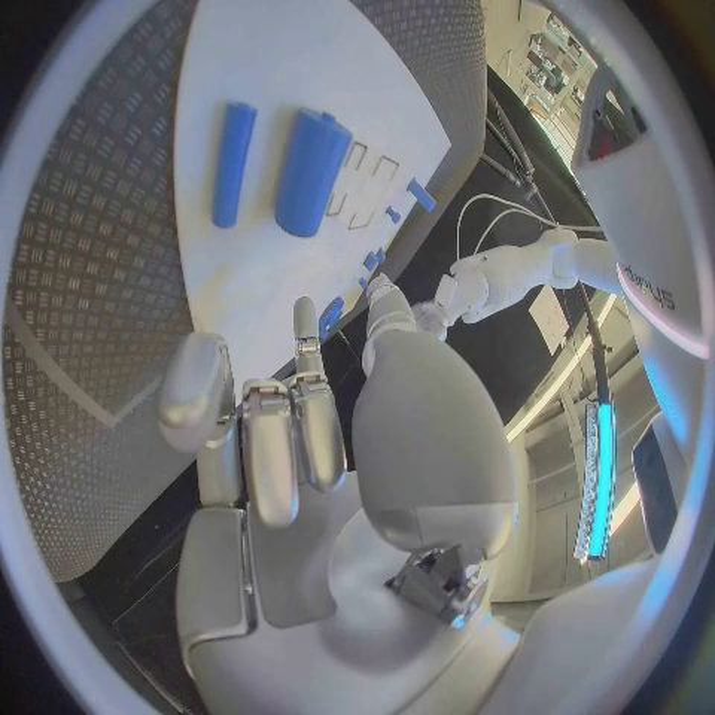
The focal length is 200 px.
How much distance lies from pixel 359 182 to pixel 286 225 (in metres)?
0.081

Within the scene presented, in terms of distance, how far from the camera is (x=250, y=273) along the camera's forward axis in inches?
5.74

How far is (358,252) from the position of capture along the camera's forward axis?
0.291 meters

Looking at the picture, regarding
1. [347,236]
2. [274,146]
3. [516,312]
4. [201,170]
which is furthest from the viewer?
[516,312]

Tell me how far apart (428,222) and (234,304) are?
2.012 ft

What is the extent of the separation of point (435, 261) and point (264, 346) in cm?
75.8

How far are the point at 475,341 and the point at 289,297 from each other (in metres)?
1.078

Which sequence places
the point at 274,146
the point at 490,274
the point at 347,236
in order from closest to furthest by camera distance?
the point at 274,146, the point at 347,236, the point at 490,274

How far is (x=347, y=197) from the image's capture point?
6.10 inches

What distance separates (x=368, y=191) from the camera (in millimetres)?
164

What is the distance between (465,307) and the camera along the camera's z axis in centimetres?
36.7

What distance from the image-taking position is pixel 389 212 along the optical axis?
245 millimetres

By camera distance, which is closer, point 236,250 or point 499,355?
point 236,250

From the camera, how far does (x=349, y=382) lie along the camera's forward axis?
1.143 metres

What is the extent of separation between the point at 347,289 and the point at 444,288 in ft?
0.641

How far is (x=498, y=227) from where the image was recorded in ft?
1.958

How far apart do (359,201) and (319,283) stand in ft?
0.385

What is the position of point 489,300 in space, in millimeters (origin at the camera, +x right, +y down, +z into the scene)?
(298, -97, 363)

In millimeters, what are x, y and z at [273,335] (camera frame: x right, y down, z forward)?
(-105, -22, 259)

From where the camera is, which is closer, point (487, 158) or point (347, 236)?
point (347, 236)

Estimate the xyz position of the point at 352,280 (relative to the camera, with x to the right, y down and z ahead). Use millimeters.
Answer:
(3, -115, 370)

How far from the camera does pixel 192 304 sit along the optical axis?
0.374ft

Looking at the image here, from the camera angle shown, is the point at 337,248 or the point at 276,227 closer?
the point at 276,227
